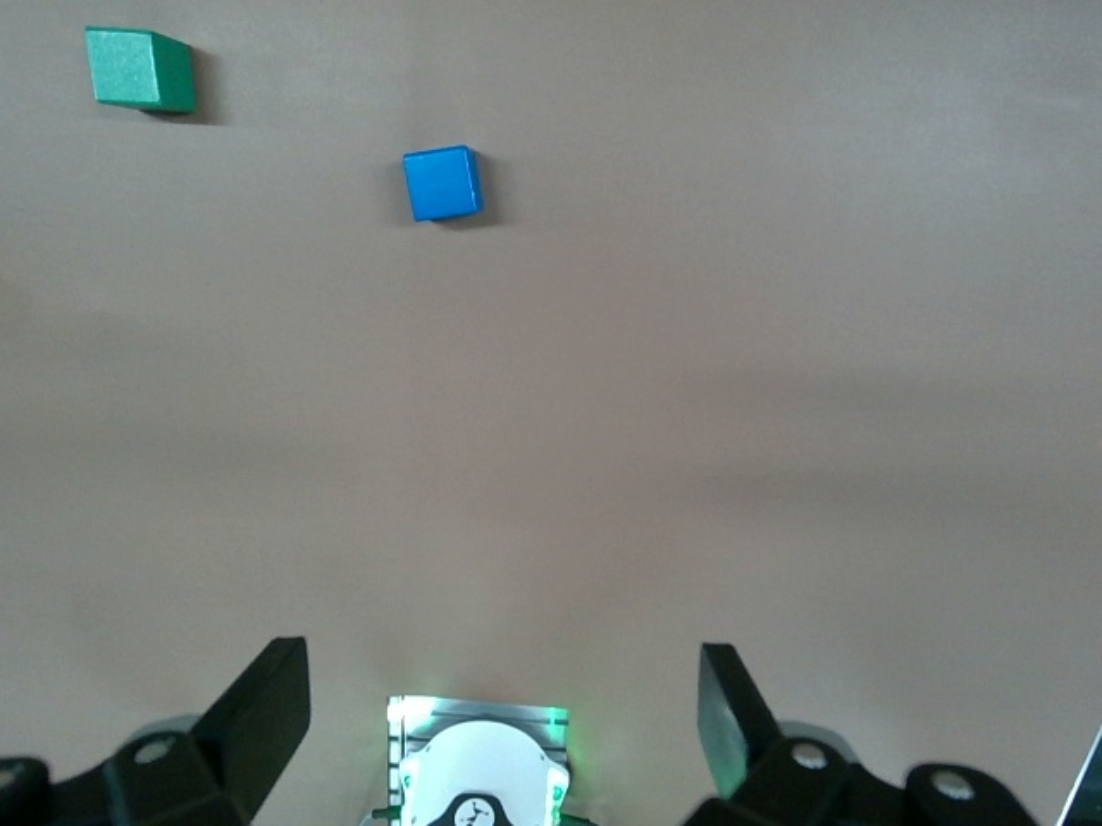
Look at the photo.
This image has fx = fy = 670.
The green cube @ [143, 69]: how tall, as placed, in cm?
Approx. 5.1 cm
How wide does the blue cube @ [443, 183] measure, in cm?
Approx. 5.4 cm
